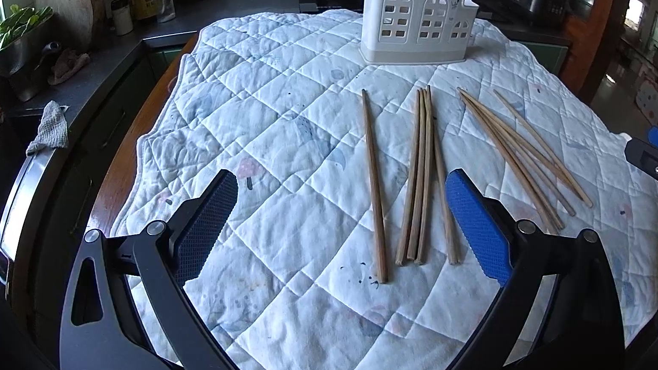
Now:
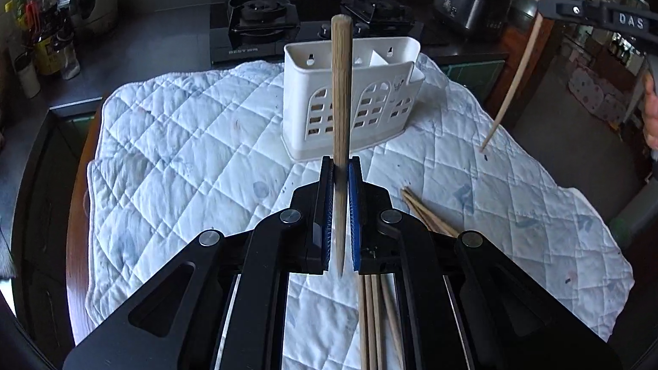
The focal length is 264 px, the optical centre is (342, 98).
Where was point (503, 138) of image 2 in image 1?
[556, 83]
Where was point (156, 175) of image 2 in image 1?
[246, 64]
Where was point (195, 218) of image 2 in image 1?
[275, 87]
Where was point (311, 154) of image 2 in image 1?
[383, 58]
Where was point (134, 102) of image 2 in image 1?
[231, 27]
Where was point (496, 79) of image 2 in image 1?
[561, 65]
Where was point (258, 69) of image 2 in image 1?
[342, 13]
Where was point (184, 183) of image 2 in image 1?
[270, 68]
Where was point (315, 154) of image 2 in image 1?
[386, 58]
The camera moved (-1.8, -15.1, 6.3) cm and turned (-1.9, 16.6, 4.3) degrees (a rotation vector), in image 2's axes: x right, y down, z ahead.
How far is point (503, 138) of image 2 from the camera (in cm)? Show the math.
In image 1: (556, 83)
Lens distortion: too large to triangulate
Depth ≈ 44.4 cm
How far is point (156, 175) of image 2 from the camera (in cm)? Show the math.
In image 1: (246, 64)
Lens distortion: too large to triangulate
Depth ≈ 26.8 cm
